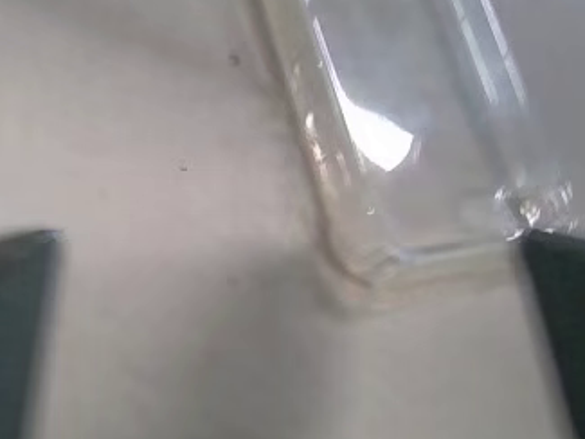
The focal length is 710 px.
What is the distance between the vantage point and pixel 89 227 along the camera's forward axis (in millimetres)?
99

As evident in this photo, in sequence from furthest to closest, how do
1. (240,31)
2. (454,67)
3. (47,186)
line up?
(454,67) > (240,31) > (47,186)

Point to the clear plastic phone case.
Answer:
[380, 134]

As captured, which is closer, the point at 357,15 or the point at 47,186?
the point at 47,186

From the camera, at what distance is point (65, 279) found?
3.71 inches

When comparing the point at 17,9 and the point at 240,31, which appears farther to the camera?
the point at 240,31

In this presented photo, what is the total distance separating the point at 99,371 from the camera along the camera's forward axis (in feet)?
0.303

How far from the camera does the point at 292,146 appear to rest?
0.128 m

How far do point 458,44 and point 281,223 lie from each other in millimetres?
73

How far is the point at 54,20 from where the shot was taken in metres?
0.107

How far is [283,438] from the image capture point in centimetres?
10.6

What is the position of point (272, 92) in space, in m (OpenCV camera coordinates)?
(-0.004, -0.023, 0.129)

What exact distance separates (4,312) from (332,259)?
60 mm

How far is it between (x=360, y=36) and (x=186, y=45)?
0.043 meters

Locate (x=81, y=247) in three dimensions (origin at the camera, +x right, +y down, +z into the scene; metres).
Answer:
(-0.030, 0.004, 0.098)

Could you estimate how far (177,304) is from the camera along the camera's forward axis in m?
0.104

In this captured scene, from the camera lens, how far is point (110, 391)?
0.302ft
